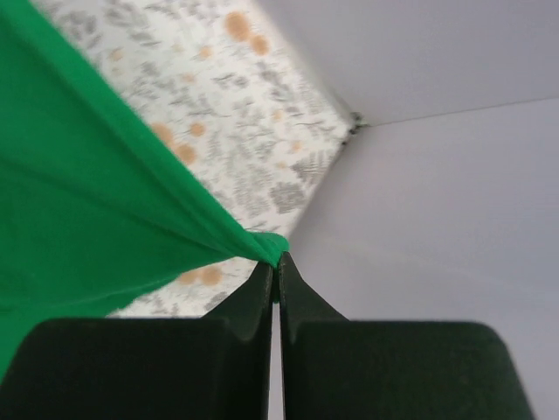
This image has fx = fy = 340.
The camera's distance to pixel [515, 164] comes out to 39.2 centimeters.
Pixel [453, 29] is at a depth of 39.9 centimeters.
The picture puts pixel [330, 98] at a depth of 59.8 centimeters.
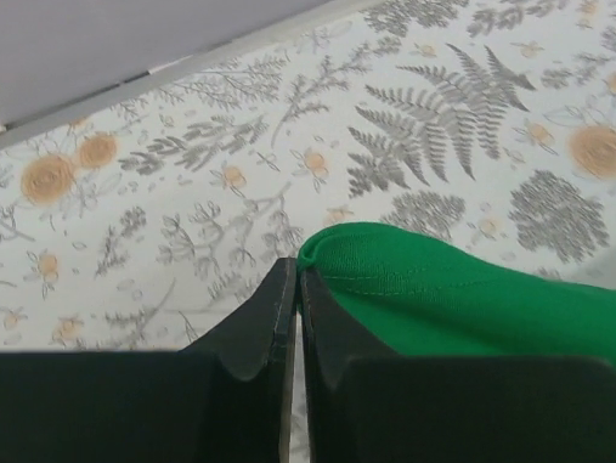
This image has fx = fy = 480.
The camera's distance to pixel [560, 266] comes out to 29.5 centimeters.
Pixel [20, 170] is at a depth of 34.4 centimeters.
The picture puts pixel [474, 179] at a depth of 31.8 centimeters.
